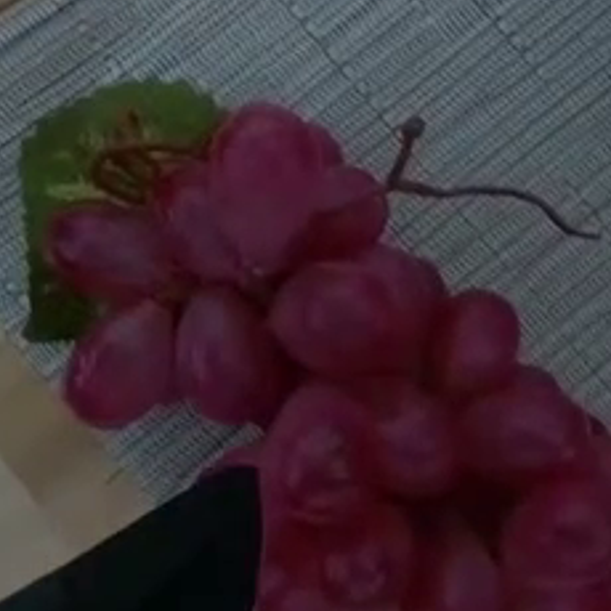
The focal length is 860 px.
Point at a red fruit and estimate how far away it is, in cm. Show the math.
Position in the image: (118, 378)
Edges: (118, 312), (118, 426)
Apparent span = 426 - 312 = 114 px
Real span: about 1.9 cm
Depth = focal length * real span / apparent span = 860 * 1.9 / 114 = 14.3 cm
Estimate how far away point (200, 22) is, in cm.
17.2
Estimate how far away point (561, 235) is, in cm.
18.0
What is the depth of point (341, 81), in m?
0.175
